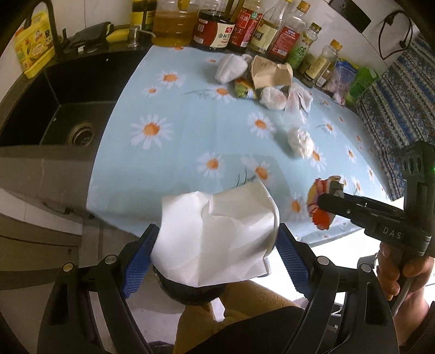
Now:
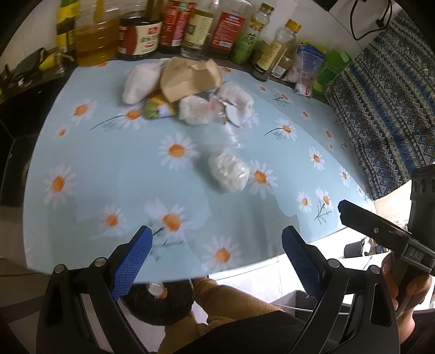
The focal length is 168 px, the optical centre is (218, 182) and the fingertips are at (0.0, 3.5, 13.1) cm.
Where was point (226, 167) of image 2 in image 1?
[302, 138]
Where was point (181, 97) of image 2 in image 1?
[263, 87]
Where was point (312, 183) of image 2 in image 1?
[348, 170]
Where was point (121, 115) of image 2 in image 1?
[212, 90]
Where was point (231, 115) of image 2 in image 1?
[303, 105]
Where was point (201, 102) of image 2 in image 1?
[279, 93]
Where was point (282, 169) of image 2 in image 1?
[328, 154]
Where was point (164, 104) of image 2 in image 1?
[250, 88]
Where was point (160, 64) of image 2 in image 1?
[244, 58]
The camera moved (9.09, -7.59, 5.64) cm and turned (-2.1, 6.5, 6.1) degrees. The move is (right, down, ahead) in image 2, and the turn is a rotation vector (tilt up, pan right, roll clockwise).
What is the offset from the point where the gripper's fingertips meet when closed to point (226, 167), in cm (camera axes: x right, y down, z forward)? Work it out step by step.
Match in image 1: (302, 138)
Lens distortion: too large to triangulate
Depth ≈ 20.0 cm
Right of the camera = (x − centre x) × depth ÷ focal length = (226 − 218) × 20.0 ÷ 168 = 1.0 cm
Down from the camera = (y − centre y) × depth ÷ focal length = (167 − 182) × 20.0 ÷ 168 = -1.8 cm
From the fingertips = (right, down, depth) − fingertips = (1.0, -1.8, 20.0) − (0.0, 3.5, 13.1) = (1.0, -5.3, 6.9) cm
Between the fingers? no
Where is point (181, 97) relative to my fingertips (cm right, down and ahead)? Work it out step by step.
Match in image 1: (263, 87)
Lens distortion: too large to triangulate
Depth ≈ 22.7 cm
Right of the camera ≈ -5.5 cm
Down from the camera ≈ -12.7 cm
From the fingertips = (right, down, depth) − fingertips = (-5.5, -12.7, 22.7) − (0.0, 3.5, 13.1) = (-5.5, -16.2, 9.6) cm
Between the fingers? no
